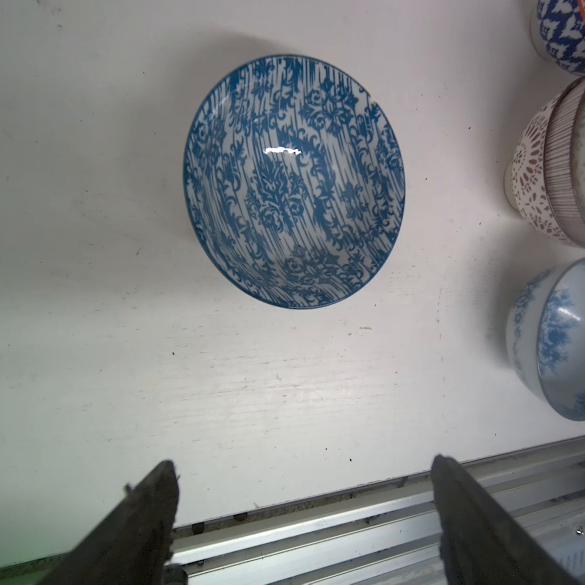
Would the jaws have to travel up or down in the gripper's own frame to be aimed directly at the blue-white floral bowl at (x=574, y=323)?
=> Down.
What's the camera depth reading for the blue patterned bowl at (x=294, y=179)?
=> 8.3 in.
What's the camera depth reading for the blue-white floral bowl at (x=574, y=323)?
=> 11.6 in.
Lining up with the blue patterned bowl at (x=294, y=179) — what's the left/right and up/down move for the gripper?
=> Left by 0.4 in, up by 2.0 in.
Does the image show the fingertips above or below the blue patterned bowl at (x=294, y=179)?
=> Below.
